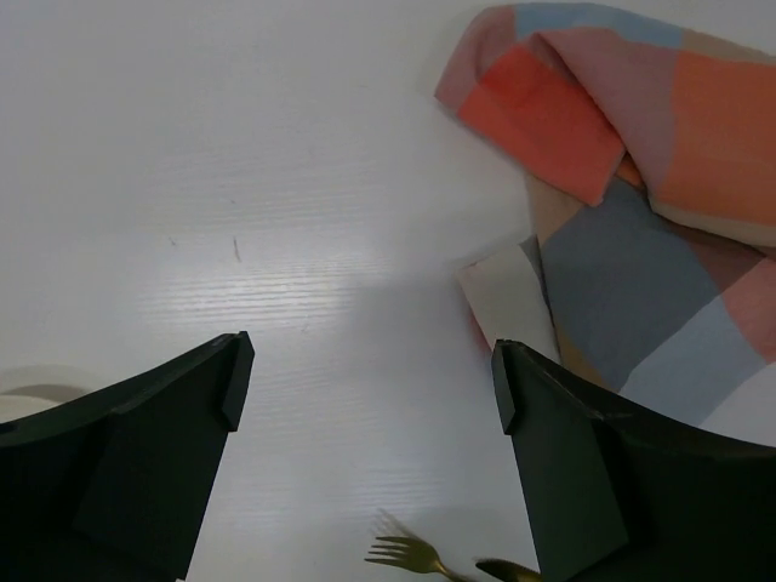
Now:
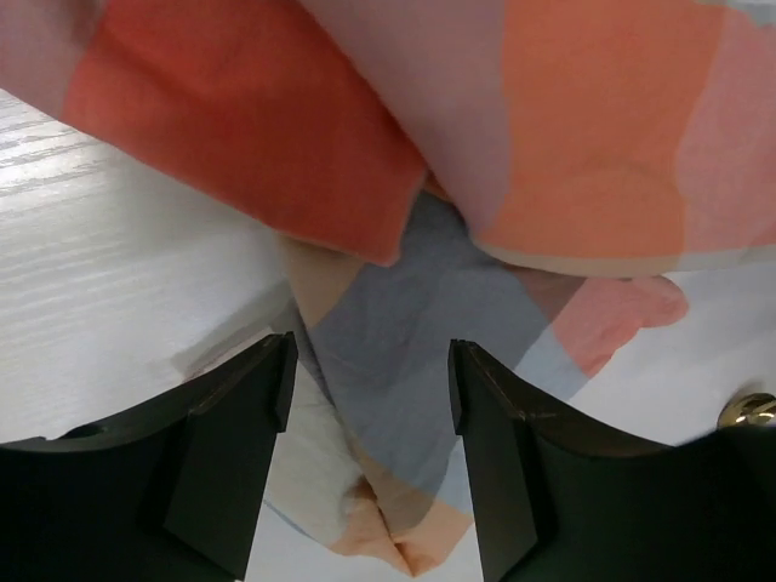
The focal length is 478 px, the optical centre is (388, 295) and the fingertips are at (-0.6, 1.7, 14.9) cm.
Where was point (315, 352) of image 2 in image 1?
[542, 259]
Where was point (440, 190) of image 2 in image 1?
[632, 174]
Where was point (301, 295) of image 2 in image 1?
[540, 221]
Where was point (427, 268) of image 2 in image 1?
[621, 222]
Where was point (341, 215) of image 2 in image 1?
[572, 169]
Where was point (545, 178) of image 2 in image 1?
[701, 160]
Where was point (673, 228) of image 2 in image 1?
out of view
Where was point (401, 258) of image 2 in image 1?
[603, 204]
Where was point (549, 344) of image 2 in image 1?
[721, 315]
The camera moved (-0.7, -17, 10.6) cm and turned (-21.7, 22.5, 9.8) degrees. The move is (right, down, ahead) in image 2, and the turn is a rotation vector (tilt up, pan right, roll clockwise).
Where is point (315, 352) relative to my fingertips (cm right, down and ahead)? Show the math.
In image 1: (542, 259)
Lens distortion: small
Corrected for the turn = (542, 259) rotated by (21.7, -22.5, -9.8) degrees = (328, 55)
Parallax in y = 55 - 352 = -297 px
Pixels from centre = 55 - 295 = -240 px
Depth = (focal length · move down - pixels from centre · move ahead) / parallax = (478 · (-17) - (-240) · 10.6) / (-297) = (-8126 - (-2544)) / (-297) = -5582 / (-297) = 18.8 cm
Right of the camera = (x - centre x) · depth / focal length = (315 - 388) · 18.8 / 478 = -2.9 cm
Down from the camera = (y - centre y) · depth / focal length = (352 - 295) · 18.8 / 478 = 2.2 cm
Offset = (right, down, depth) - fingertips = (-2.9, 2.2, 18.8) - (-0.6, 1.7, 14.9) = (-2.3, 0.5, 3.9) cm
Is that point where the fingertips would close? no
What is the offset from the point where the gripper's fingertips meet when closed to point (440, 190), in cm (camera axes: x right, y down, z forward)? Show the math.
In image 1: (632, 174)
Lens distortion: small
Corrected for the turn = (632, 174) rotated by (21.7, -22.5, -9.8) degrees = (408, -53)
Parallax in y = -53 - 190 = -243 px
Pixels from centre = -53 - 295 = -348 px
Depth = (focal length · move down - pixels from centre · move ahead) / parallax = (478 · (-17) - (-348) · 10.6) / (-243) = (-8126 - (-3688.8)) / (-243) = -4437.2 / (-243) = 18.3 cm
Right of the camera = (x - centre x) · depth / focal length = (440 - 388) · 18.3 / 478 = 2.0 cm
Down from the camera = (y - centre y) · depth / focal length = (190 - 295) · 18.3 / 478 = -4.0 cm
Offset = (right, down, depth) - fingertips = (2.0, -4.0, 18.3) - (-0.6, 1.7, 14.9) = (2.6, -5.7, 3.4) cm
Is that point where the fingertips would close? no
